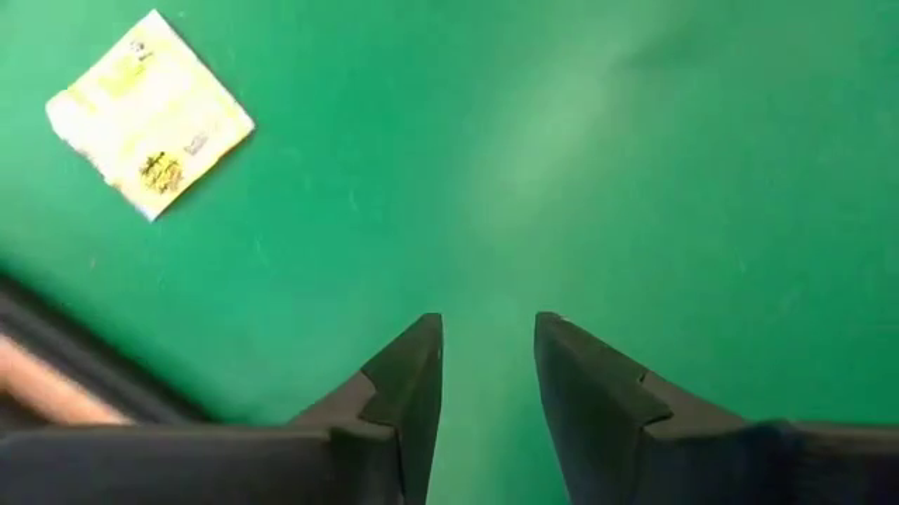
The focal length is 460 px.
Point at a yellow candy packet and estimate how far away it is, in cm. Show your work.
Pixel: (148, 117)
Edge pixels: (98, 62), (199, 176)
Size in the image = sqrt((199 - 98)^2 + (176 - 62)^2) = 152 px
Real size: about 8.1 cm
Depth = focal length * real size / size in the image = 460 * 8.1 / 152 = 24.5 cm
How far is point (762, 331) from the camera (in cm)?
28.7
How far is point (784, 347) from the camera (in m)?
0.29
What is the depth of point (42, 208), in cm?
25.2
